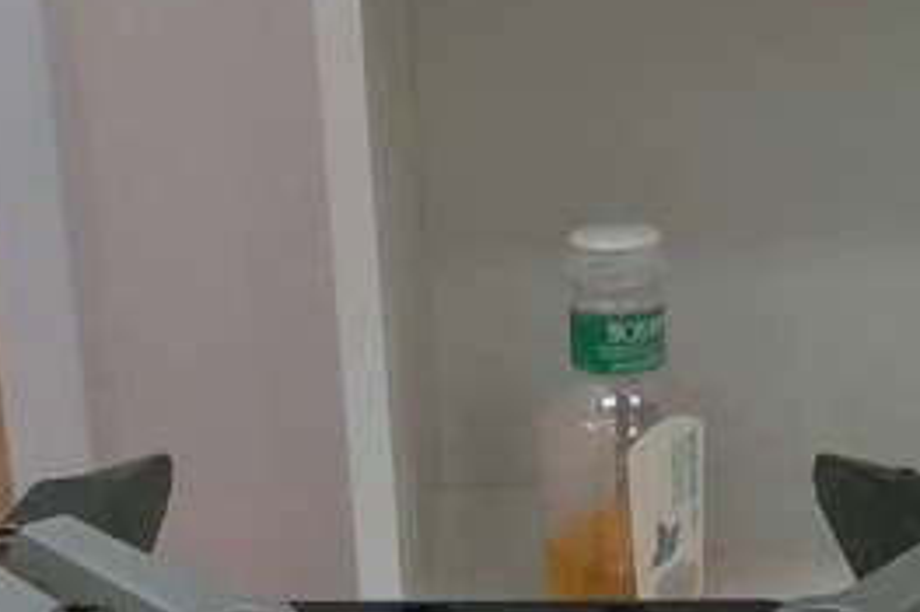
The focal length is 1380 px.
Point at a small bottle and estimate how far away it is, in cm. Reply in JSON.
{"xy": [624, 540], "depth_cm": 58.4}
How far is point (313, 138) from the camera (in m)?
0.791
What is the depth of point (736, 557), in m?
0.718
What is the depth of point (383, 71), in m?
0.607
